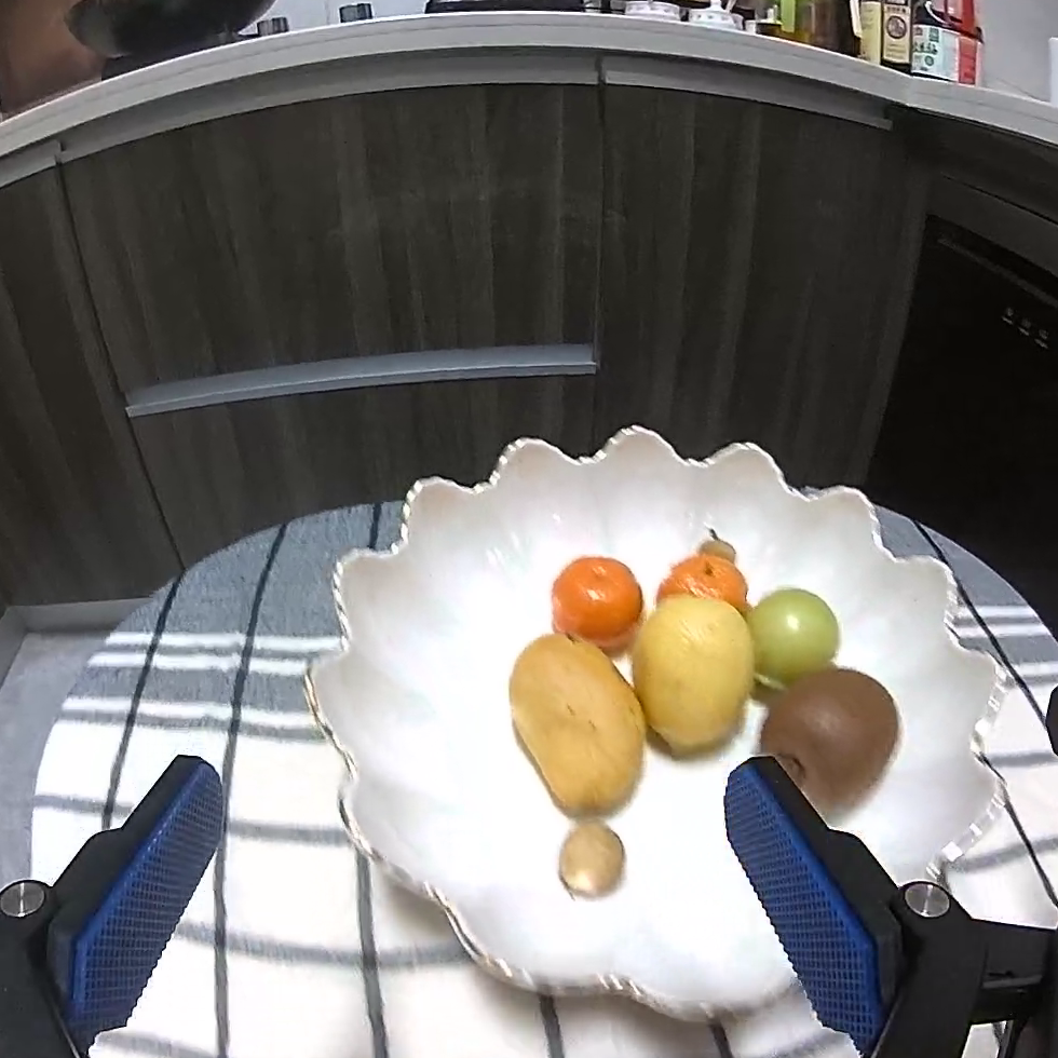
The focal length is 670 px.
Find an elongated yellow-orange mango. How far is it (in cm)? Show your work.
Location: (578, 723)
Opposite edges: (531, 643), (627, 800)
Size in the image = sqrt((627 - 531)^2 + (800 - 643)^2) = 184 px
Physical size ≈ 7.5 cm
Depth = focal length * physical size / size in the image = 670 * 7.5 / 184 = 27.3 cm
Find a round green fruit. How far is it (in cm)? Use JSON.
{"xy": [791, 631], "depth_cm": 26.3}
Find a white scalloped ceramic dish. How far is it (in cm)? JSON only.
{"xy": [436, 623], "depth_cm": 30.5}
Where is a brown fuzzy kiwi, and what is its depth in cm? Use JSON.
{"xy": [827, 728], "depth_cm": 22.1}
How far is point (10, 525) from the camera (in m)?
0.84
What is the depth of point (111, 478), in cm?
80.2
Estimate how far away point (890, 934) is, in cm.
6.1
